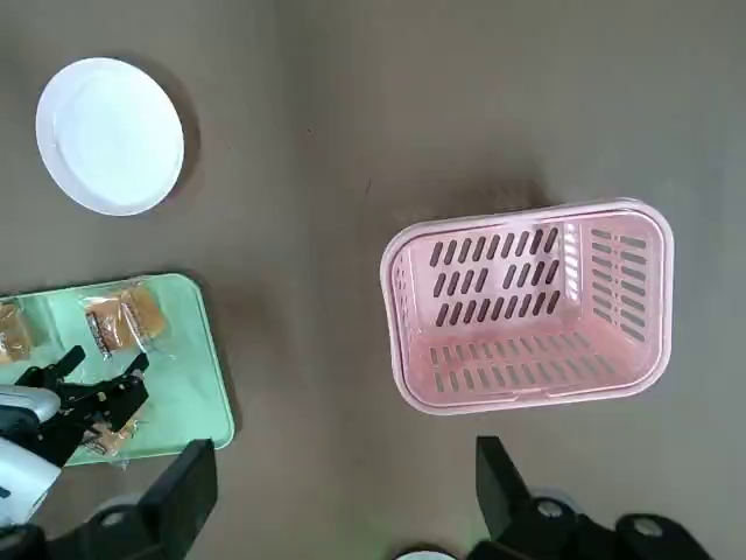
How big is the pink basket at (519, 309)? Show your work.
True size ≈ 27.5 cm
Opposite edges: (388, 324), (672, 292)
Size in pixels = √((672 - 388)² + (324 - 292)²) = 286 px
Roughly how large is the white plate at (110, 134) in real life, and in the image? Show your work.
True size ≈ 18.5 cm
Opposite edges: (110, 58), (110, 214)
Size in pixels = 214 - 58 = 156 px
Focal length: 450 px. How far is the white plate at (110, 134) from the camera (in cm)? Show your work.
Distance from the camera = focal length · true size / size in pixels = 450 · 18.5 / 156 = 53.4 cm
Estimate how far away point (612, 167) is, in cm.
54.3
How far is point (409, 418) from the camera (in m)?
0.638
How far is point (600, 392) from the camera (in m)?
0.458
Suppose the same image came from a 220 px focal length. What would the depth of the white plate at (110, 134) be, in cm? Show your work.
Distance from the camera = focal length · true size / size in pixels = 220 · 18.5 / 156 = 26.1 cm
